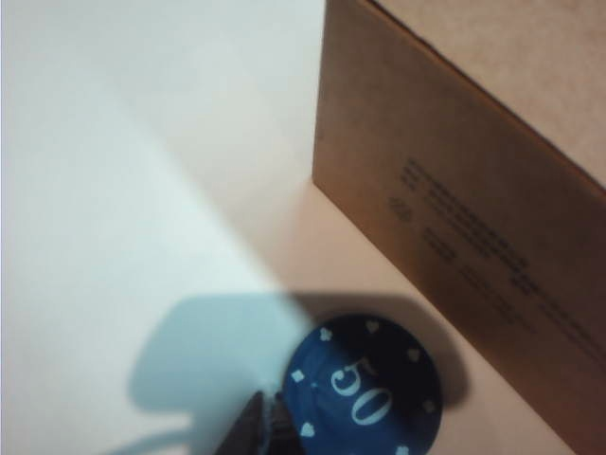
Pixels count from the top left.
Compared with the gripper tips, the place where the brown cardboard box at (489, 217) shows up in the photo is higher.
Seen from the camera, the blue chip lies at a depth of 0.104 m.
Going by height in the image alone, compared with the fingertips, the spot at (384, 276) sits higher.
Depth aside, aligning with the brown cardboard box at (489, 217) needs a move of 0.040 m right and 0.044 m up.
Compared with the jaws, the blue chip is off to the right.
